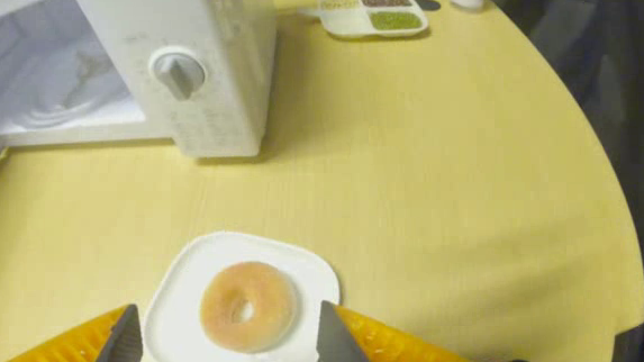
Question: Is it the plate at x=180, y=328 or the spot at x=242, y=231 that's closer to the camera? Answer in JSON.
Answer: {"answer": "plate at x=180, y=328"}

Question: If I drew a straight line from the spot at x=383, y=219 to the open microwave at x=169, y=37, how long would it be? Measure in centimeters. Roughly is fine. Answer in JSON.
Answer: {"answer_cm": 23}

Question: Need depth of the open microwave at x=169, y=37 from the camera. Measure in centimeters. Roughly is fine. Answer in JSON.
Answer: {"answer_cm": 21}

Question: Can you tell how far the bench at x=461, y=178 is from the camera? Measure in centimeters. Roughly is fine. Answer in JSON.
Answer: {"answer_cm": 32}

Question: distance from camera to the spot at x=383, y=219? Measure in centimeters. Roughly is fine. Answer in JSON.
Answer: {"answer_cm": 30}

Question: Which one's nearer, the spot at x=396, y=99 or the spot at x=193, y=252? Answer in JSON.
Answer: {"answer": "spot at x=193, y=252"}

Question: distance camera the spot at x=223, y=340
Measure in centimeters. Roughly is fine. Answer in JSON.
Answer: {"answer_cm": 22}

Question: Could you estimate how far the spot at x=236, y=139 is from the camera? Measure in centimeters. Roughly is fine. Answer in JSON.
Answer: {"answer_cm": 31}

